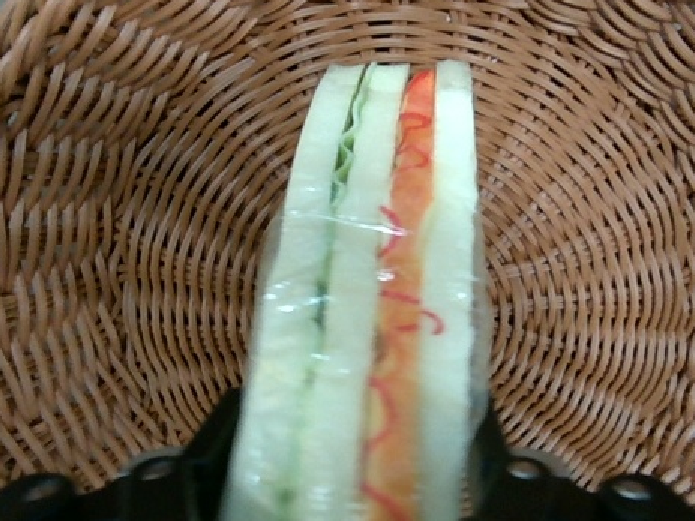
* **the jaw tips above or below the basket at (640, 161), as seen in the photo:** below
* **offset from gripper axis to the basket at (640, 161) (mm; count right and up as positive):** 96, 68
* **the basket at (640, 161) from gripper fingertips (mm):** 130
